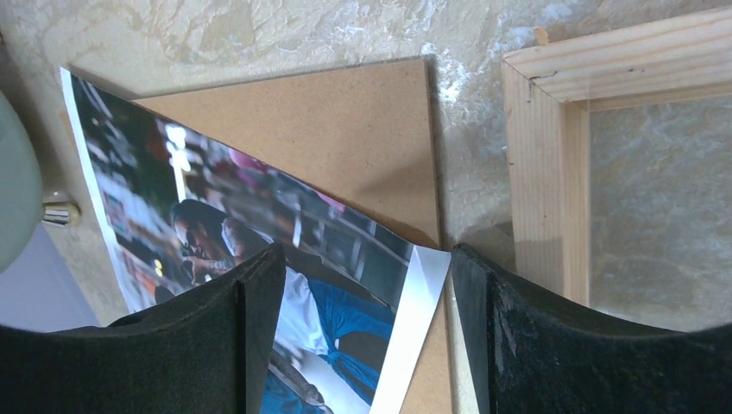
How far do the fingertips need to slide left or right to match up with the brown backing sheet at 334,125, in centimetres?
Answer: left: 1.4 centimetres
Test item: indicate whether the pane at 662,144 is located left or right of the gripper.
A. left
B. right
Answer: B. right
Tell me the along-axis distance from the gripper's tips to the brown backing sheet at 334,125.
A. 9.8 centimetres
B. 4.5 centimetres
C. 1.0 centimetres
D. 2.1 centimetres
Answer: B. 4.5 centimetres
